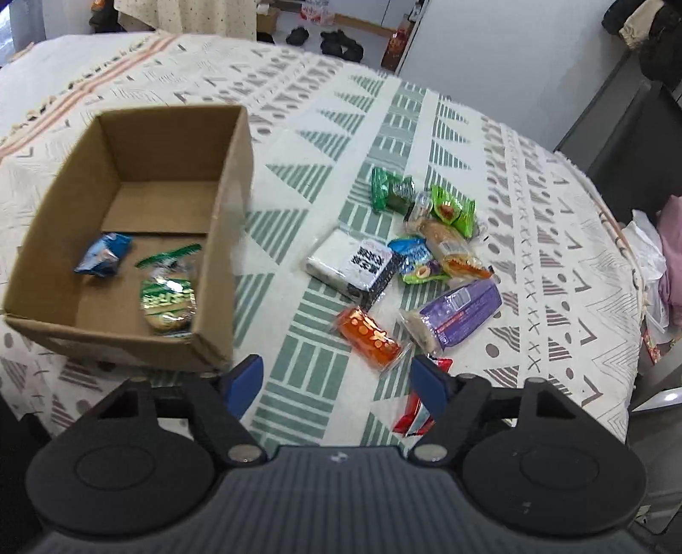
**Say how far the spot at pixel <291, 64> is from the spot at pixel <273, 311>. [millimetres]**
About 511 mm, straight-line.

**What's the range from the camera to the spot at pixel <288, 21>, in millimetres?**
Estimated at 1754 mm.

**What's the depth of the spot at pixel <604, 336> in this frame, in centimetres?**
That's 31.2 cm.

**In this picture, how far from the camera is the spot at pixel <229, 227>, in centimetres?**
20.2 cm.

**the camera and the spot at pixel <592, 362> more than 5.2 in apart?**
yes

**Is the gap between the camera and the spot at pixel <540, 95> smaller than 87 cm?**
no

